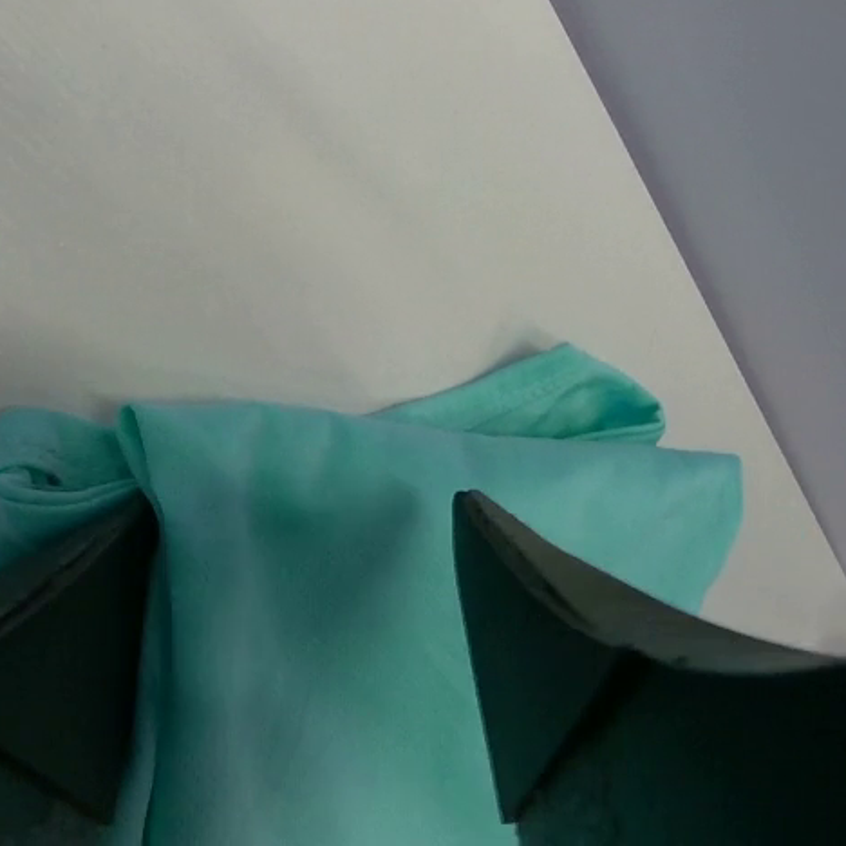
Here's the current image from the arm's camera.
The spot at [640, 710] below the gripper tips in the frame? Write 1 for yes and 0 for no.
1
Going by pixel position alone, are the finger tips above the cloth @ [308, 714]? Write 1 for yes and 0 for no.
1
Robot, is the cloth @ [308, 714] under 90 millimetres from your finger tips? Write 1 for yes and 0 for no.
1
